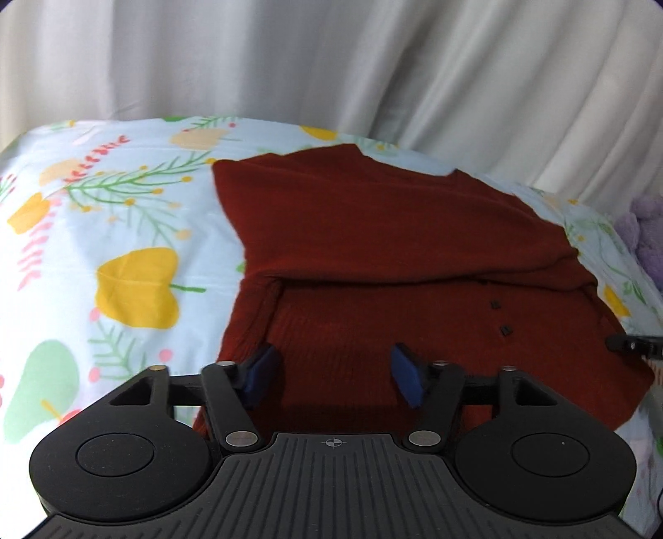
point (413,326) camera range: 21.1cm
point-to-point distance point (147,359)–the dark red ribbed knit cardigan at (394,232): 22.6cm
deeper of point (147,359) and the dark red ribbed knit cardigan at (394,232): the dark red ribbed knit cardigan at (394,232)
estimated depth of point (353,216): 28.3cm
depth at point (307,239): 24.6cm
camera depth of point (275,215): 25.6cm
